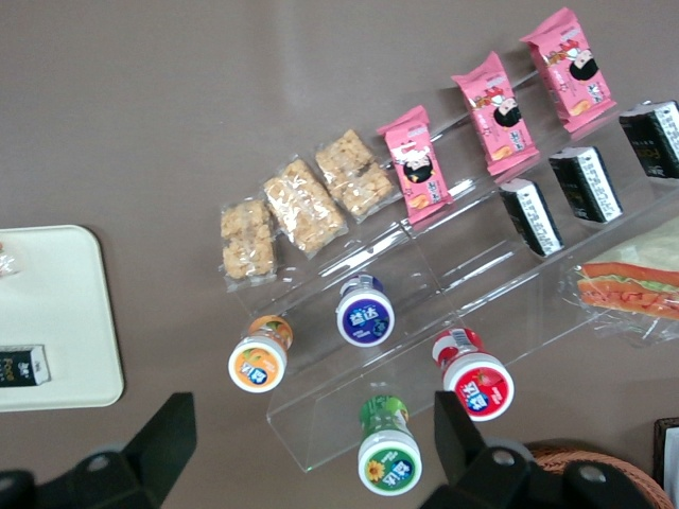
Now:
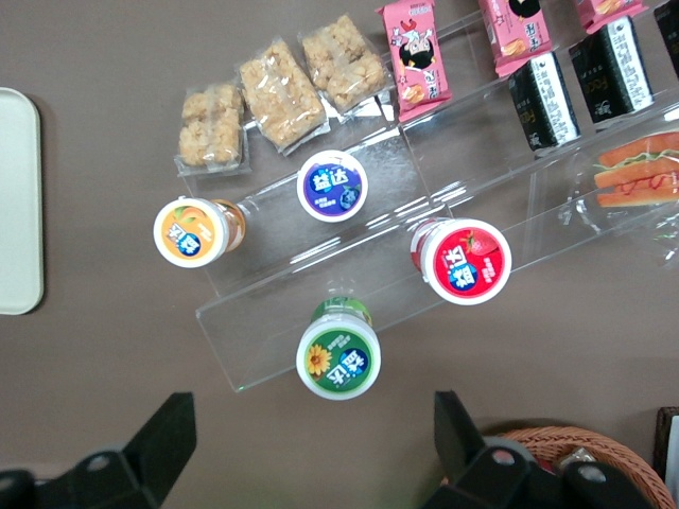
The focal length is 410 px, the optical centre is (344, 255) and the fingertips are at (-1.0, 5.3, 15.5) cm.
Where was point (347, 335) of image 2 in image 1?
[394, 451]
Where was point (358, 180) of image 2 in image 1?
[385, 314]
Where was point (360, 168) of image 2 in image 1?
[385, 302]
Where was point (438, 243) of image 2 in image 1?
[456, 379]
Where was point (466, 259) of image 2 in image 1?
[478, 389]
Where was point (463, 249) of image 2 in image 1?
[475, 383]
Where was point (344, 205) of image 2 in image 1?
[376, 333]
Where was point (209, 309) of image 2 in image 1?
[276, 413]
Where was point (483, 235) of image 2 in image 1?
[490, 372]
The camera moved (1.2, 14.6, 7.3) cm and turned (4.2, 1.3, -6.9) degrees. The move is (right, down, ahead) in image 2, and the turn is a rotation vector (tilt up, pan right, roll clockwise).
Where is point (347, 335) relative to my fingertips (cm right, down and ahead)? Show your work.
Match in image 1: (394, 451)
Lens distortion: small
With the camera's turn undone = (394, 451) rotated by (-4.2, -1.3, 6.9) degrees = (360, 493)
Parallax in y = 493 - 335 = 158 px
Pixels from centre = 493 - 255 = 238 px
Depth = (focal length * move down - pixels from centre * move ahead) / parallax = (410 * 14.6 - 238 * 7.3) / 158 = (5986 - 1737.4) / 158 = 4248.6 / 158 = 26.9 cm
Right of the camera = (x - centre x) * depth / focal length = (347 - 344) * 26.9 / 410 = 0.2 cm
Down from the camera = (y - centre y) * depth / focal length = (335 - 255) * 26.9 / 410 = 5.2 cm
Offset = (right, down, depth) - fingertips = (0.2, 5.2, 26.9) - (-1.0, 5.3, 15.5) = (1.2, -0.1, 11.4) cm
Between the fingers? no
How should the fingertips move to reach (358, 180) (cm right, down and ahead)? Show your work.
Match in image 1: (385, 314)
Lens distortion: small
With the camera's turn undone = (385, 314) rotated by (-4.2, -1.3, 6.9) degrees = (367, 349)
Parallax in y = 349 - 180 = 169 px
Pixels from centre = 349 - 255 = 94 px
Depth = (focal length * move down - pixels from centre * move ahead) / parallax = (410 * 14.6 - 94 * 7.3) / 169 = (5986 - 686.2) / 169 = 5299.8 / 169 = 31.4 cm
Right of the camera = (x - centre x) * depth / focal length = (358 - 344) * 31.4 / 410 = 1.1 cm
Down from the camera = (y - centre y) * depth / focal length = (180 - 255) * 31.4 / 410 = -5.7 cm
Offset = (right, down, depth) - fingertips = (1.1, -5.7, 31.4) - (-1.0, 5.3, 15.5) = (2.1, -11.0, 15.9) cm
Between the fingers? no
